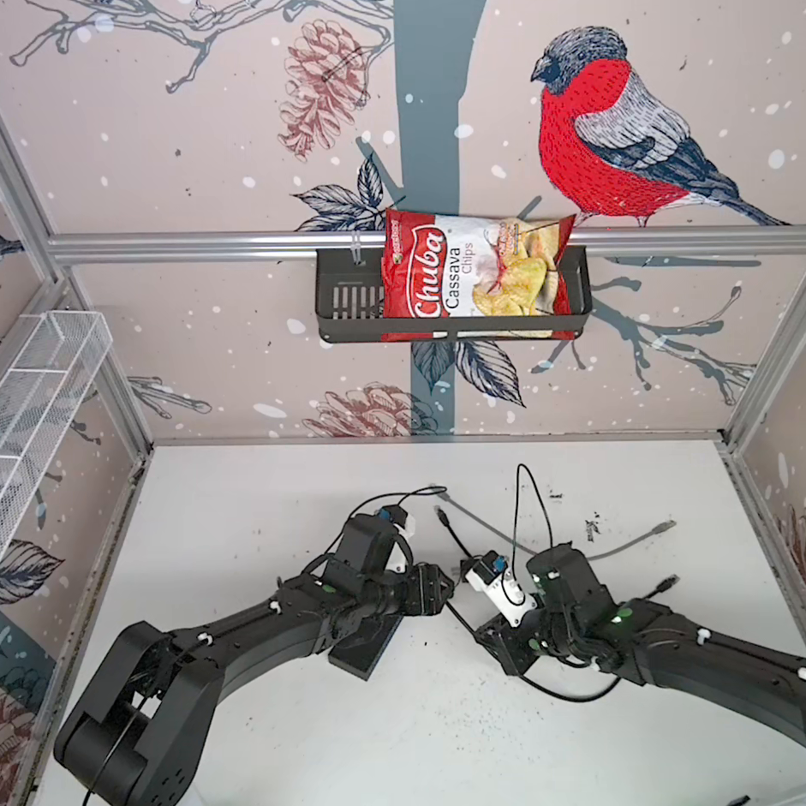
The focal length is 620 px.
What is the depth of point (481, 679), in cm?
91.9
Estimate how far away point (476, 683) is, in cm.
91.6
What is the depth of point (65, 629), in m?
1.029
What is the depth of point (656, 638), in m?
0.602
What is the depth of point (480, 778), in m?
0.833
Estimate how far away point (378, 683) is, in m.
0.921
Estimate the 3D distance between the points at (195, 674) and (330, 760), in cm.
43.8
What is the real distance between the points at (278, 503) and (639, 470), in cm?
69.4
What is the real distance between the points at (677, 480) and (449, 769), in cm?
69.9
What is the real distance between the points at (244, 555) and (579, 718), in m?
0.595
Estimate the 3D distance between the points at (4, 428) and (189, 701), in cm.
56.9
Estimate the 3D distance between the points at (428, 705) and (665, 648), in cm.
40.6
